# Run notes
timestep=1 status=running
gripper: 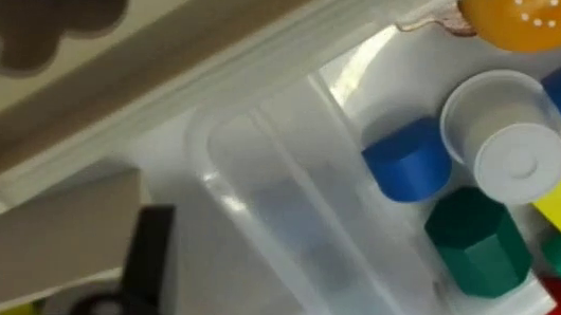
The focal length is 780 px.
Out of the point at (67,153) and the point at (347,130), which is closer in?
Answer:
The point at (67,153).
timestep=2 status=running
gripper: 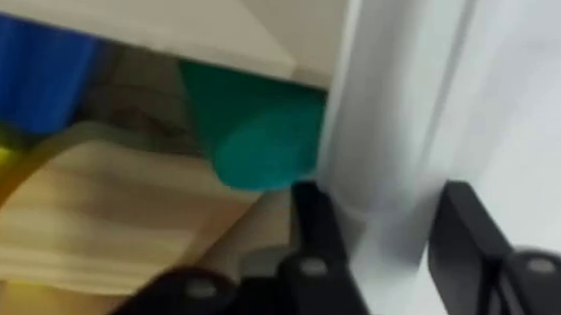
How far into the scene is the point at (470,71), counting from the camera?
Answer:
5.8 inches.
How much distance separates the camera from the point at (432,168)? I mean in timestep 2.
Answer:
6.2 inches.
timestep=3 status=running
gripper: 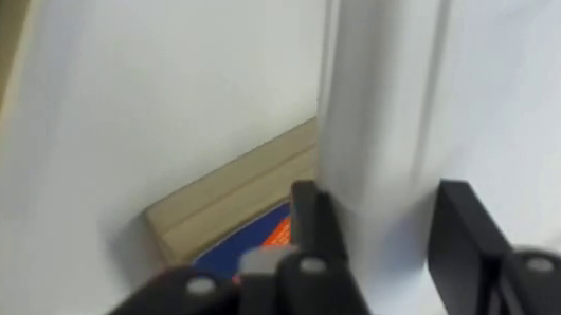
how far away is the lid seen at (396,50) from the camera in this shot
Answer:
5.7 inches.
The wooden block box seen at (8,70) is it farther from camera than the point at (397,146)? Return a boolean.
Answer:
True
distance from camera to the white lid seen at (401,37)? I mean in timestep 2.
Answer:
5.5 inches.
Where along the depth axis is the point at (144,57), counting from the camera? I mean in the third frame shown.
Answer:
14.6 inches.
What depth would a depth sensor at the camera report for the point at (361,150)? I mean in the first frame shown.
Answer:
14.5 inches.
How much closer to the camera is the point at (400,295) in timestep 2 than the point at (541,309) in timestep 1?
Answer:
8.7 inches.
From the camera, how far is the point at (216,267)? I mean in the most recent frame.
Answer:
15.6 inches.
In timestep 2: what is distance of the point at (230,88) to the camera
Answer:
6.4 inches.
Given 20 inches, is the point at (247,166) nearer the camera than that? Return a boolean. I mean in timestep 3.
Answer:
True
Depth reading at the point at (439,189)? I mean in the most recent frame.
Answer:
6.6 inches.
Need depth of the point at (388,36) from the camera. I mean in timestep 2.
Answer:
5.5 inches.
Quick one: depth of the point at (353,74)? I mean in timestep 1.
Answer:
13.5 inches.
